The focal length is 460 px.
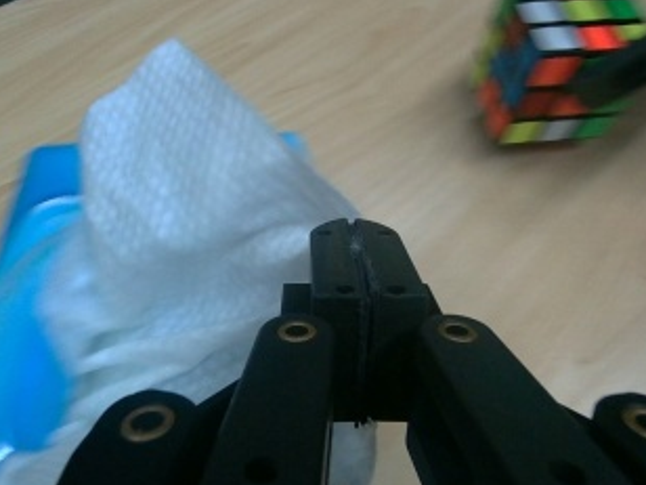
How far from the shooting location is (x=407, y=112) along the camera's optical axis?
0.28 m

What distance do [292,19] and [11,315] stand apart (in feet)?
0.94

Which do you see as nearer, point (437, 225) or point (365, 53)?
point (437, 225)

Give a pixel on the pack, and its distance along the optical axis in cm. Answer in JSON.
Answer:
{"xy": [36, 213], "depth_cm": 16.0}

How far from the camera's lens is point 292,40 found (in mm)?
322

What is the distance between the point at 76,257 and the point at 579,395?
0.20 metres

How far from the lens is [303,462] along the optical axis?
0.05m

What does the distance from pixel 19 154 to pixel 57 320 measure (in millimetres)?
199

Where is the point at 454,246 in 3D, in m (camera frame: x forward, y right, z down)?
(0.227, 0.065, 0.002)

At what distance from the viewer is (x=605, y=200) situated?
0.24 meters

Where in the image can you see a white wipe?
(179, 181)

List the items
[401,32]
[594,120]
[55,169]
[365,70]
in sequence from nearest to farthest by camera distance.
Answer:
[55,169]
[594,120]
[365,70]
[401,32]

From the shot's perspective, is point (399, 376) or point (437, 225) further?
point (437, 225)

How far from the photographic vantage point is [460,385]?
0.06 m

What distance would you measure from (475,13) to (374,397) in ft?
1.10

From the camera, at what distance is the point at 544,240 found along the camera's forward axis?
228 mm

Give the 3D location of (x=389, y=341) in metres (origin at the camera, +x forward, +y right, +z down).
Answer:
(0.080, 0.012, 0.017)

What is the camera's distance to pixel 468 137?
0.27 m

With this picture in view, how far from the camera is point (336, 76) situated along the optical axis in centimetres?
29.9
